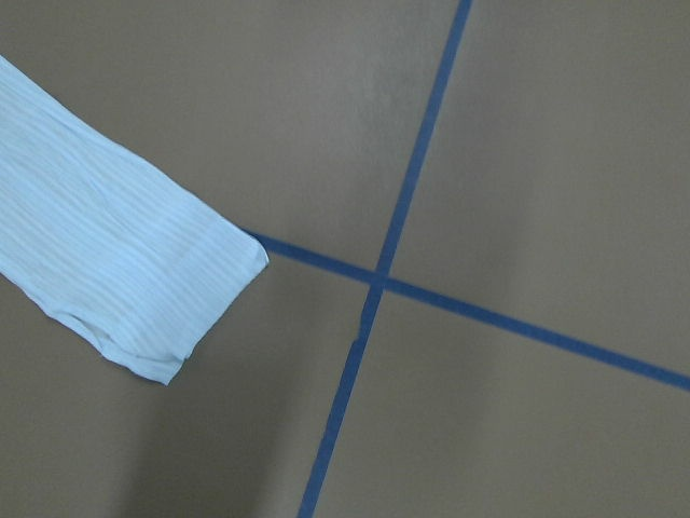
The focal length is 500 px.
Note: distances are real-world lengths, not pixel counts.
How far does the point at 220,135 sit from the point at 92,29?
13.0 centimetres

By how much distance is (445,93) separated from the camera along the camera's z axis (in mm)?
387

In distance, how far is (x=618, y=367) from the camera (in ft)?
1.180

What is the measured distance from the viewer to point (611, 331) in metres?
0.363

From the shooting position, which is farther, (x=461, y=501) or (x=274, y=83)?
(x=274, y=83)

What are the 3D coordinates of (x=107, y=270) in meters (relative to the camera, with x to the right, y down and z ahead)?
(-0.165, 0.009, 0.345)

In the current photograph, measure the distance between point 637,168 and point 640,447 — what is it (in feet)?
0.678

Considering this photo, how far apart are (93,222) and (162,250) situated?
0.053 metres

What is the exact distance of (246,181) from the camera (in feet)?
1.199

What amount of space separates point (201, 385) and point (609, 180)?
13.29 inches

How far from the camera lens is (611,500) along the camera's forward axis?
1.131 ft

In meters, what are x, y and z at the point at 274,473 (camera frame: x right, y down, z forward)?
(-0.048, 0.144, 0.333)

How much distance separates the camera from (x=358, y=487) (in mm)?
336

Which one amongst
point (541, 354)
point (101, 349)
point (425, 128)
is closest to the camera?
point (101, 349)

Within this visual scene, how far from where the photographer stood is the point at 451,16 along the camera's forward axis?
1.307 ft

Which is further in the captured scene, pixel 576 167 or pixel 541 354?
pixel 576 167

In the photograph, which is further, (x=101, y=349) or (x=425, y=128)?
(x=425, y=128)

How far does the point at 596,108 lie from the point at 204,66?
12.07 inches

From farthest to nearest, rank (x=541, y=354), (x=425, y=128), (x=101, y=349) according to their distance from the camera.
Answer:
(x=425, y=128), (x=541, y=354), (x=101, y=349)

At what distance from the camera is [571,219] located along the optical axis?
0.376 metres

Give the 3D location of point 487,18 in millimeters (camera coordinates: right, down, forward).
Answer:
(113, -191, 399)

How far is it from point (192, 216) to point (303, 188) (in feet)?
0.269

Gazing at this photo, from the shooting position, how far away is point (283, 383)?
34.4 centimetres
